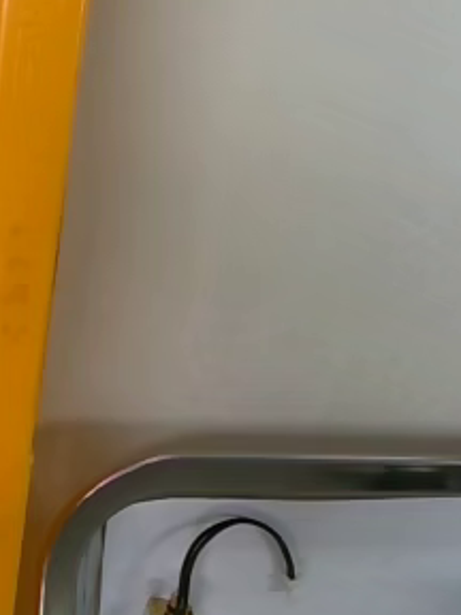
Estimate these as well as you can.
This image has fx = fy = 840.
Is pixel <278, 496> more remote from the camera than pixel <5, 526>?
(1) Yes
(2) No
=> 1
how far away is pixel <257, 302> from the camera in this shot
(1) 33 mm
(2) 255 mm
(3) 129 mm
(4) 66 mm
=> 2
how far is it pixel <325, 52> to pixel <276, 458>
(1) 220 mm
(2) 114 mm
=> 2
Measure the straight-line distance from pixel <423, 90> to pixel <5, 526>.
(1) 91 mm
(2) 309 mm
(3) 168 mm
=> 3
Estimate the camera's range to pixel <276, 458>.
(1) 249 mm
(2) 56 mm
(3) 26 mm
(4) 118 mm
=> 1
depth of pixel <423, 90>
(1) 253 mm
(2) 1450 mm
(3) 810 mm
(4) 453 mm
=> 1
Estimate how far from the lens pixel <195, 90> is.
(1) 235 mm
(2) 515 mm
(3) 107 mm
(4) 1127 mm
=> 1
how far away is pixel <325, 52> from the camera in this shot
(1) 242 mm
(2) 519 mm
=> 1
